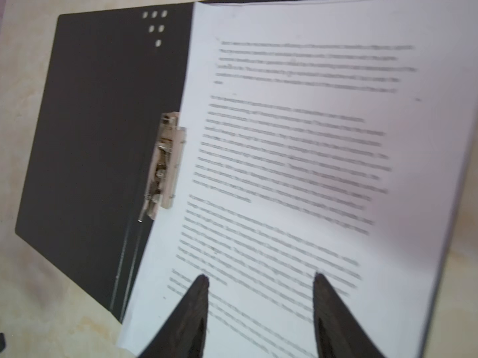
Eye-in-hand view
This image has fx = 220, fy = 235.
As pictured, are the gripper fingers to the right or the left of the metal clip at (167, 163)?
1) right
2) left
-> 1
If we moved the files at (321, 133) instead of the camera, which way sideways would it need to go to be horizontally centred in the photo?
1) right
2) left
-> 2
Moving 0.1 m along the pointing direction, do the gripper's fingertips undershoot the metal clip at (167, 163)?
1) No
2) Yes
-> 2
